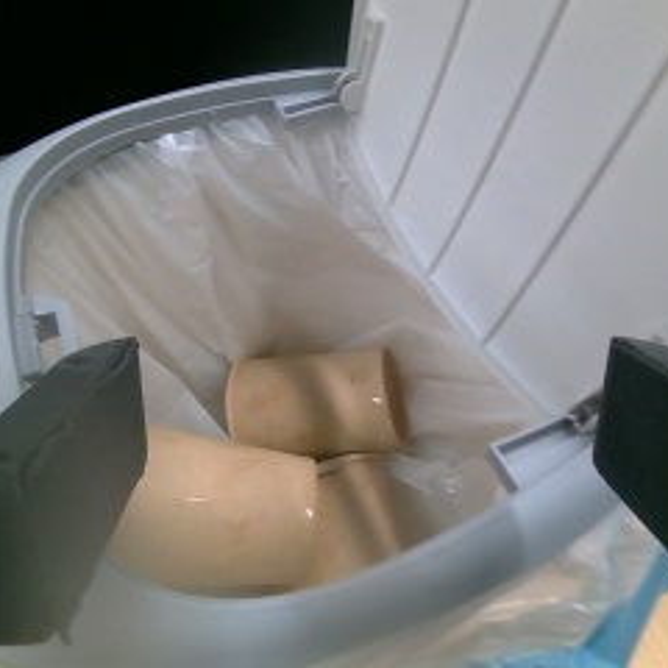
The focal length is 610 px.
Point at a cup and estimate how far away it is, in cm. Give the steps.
Pixel: (315, 404)
Edges: (226, 414), (401, 398)
Size in pixels = sqrt((401 - 226)**2 + (414 - 398)**2) = 176 px
Real size ~ 9.1 cm
Depth = focal length * real size / size in pixels = 610 * 9.1 / 176 = 31.5 cm
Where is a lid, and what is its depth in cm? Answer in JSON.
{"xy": [635, 154], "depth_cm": 13.1}
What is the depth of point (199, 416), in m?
0.301
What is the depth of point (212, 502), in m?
0.241
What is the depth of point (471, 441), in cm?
28.3
